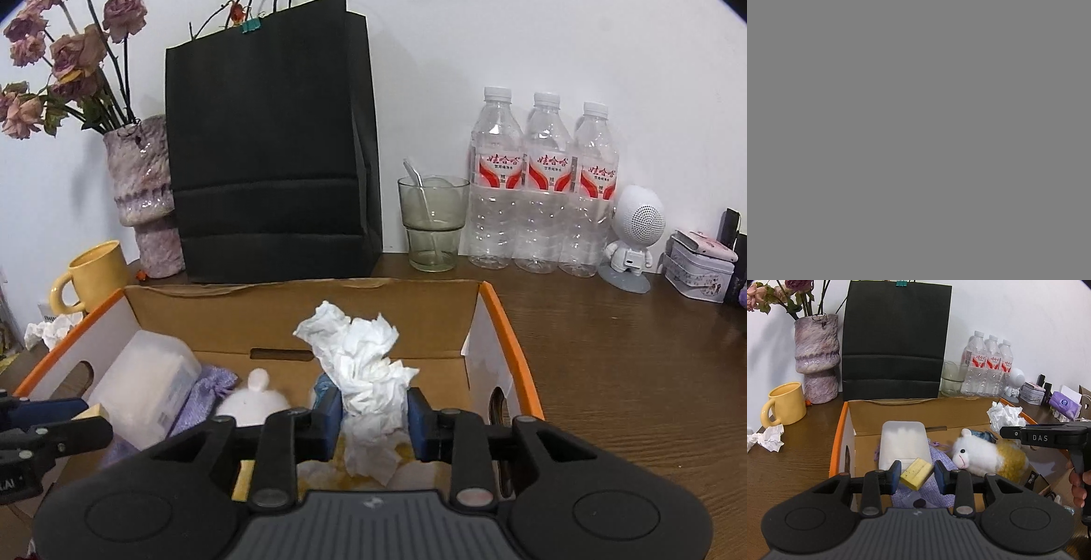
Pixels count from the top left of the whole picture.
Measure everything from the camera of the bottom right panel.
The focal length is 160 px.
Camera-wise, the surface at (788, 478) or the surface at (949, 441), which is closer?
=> The surface at (788, 478) sits closer.
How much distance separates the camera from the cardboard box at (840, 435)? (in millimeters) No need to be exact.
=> Somewhere near 169 millimeters.
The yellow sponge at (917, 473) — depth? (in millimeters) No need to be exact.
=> I'd say 141 millimeters.
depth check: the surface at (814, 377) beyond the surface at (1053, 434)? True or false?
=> True.
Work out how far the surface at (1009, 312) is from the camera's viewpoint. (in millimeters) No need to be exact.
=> Close to 421 millimeters.
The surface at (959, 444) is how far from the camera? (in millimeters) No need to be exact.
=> It's 230 millimeters away.
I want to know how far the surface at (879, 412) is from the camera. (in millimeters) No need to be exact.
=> Close to 271 millimeters.
